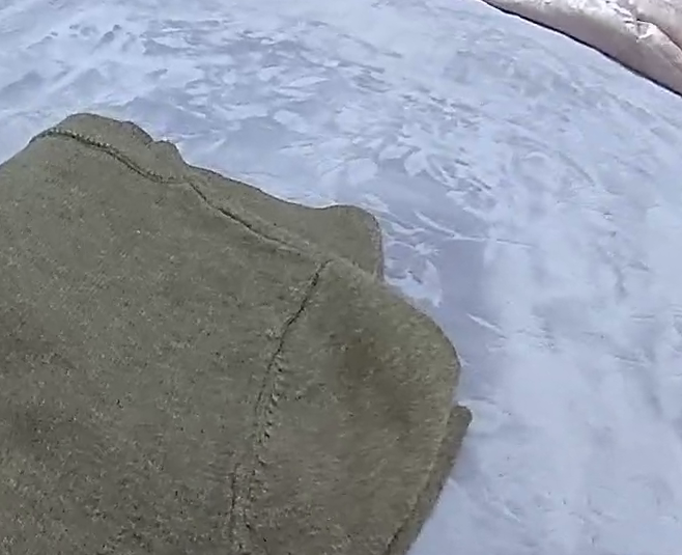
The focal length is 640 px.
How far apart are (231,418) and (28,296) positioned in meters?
0.081

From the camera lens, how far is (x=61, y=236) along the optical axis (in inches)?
8.82

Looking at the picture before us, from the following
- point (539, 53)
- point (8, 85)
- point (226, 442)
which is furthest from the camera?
point (539, 53)

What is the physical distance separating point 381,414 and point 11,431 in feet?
0.393

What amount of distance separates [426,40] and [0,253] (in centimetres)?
45.7

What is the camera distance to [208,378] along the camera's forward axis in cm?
20.8

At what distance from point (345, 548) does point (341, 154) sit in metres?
0.276

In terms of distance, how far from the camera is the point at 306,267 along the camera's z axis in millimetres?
259

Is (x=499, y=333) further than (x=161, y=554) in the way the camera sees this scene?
Yes

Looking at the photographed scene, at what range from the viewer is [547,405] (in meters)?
0.291

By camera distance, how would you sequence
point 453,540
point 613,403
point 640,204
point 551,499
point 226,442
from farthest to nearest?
1. point 640,204
2. point 613,403
3. point 551,499
4. point 453,540
5. point 226,442

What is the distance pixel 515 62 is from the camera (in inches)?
22.34

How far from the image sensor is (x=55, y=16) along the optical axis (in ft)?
1.563

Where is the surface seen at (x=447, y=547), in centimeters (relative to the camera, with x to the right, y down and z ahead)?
(4.3, 9.7, 22.2)

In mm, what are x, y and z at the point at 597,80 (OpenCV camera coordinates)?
(271, -210, 602)

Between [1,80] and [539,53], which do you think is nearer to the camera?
[1,80]

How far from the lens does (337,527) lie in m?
0.169

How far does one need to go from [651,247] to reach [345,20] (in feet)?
1.049

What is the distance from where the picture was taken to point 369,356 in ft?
0.758

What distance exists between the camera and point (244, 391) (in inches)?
8.21

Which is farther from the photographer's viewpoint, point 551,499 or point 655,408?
point 655,408

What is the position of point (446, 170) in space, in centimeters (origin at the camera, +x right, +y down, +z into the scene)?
(7.0, -7.0, 40.9)
